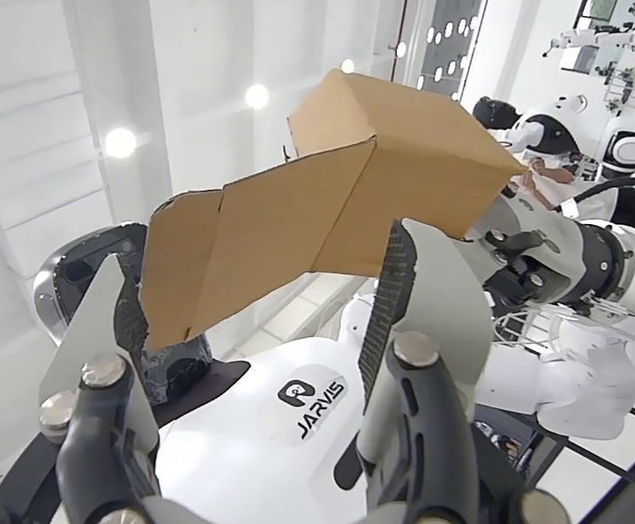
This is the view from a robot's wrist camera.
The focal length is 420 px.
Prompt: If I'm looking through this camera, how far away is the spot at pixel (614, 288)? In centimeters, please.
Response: It's 28.5 cm away.

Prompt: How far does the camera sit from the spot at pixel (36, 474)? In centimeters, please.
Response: Estimated at 7.5 cm.

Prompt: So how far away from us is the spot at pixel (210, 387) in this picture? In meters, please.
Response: 0.482 m.

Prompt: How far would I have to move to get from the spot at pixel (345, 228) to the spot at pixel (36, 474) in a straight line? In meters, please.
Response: Approximately 0.150 m.

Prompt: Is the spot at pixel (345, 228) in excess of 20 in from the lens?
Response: nope

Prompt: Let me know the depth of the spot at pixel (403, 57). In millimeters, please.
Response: Maybe 6564 mm.

